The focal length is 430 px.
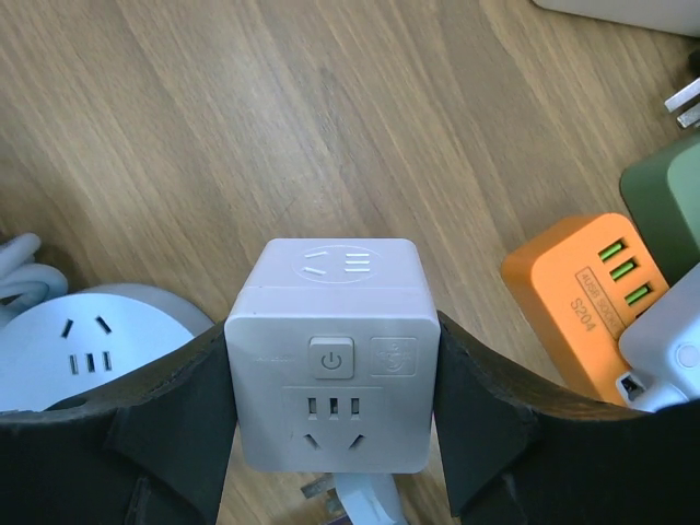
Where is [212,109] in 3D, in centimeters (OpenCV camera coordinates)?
(-6.3, -7.1, 19.6)

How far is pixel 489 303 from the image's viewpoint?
0.20m

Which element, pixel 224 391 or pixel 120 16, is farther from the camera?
pixel 120 16

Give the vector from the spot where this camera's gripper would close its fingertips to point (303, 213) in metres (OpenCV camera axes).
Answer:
(-0.017, -0.043, 0.051)

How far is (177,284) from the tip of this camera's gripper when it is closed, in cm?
9.0

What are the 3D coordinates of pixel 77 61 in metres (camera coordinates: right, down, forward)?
(-0.124, -0.092, 0.192)

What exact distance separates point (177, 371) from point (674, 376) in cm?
16.4

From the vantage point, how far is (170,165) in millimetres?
196

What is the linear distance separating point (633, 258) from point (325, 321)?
0.460ft

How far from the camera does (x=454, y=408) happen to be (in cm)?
10.4

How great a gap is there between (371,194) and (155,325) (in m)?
0.11

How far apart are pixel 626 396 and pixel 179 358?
0.17m

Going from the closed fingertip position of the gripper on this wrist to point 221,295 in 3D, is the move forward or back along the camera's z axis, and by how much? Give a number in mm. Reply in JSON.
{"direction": "forward", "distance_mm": 50}

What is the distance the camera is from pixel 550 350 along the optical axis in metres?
0.20

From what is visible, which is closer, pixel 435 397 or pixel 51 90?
pixel 435 397

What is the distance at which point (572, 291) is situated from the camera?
0.17 metres

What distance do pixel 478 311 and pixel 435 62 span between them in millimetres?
118

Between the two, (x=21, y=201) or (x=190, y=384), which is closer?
(x=190, y=384)

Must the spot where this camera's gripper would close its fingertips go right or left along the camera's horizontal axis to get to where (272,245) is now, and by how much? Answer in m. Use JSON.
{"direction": "left", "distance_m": 0.024}

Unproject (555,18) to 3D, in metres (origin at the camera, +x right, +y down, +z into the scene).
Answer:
(0.096, -0.117, 0.202)

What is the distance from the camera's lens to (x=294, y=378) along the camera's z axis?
4.77 inches

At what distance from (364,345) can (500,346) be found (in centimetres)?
11.4

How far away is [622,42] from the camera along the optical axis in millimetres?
203

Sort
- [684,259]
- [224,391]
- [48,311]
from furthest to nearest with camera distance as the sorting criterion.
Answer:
[684,259] → [48,311] → [224,391]

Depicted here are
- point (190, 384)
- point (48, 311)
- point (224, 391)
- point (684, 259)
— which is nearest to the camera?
point (190, 384)

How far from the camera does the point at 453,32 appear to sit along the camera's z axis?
20.0 centimetres

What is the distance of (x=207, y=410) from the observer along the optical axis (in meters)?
0.11
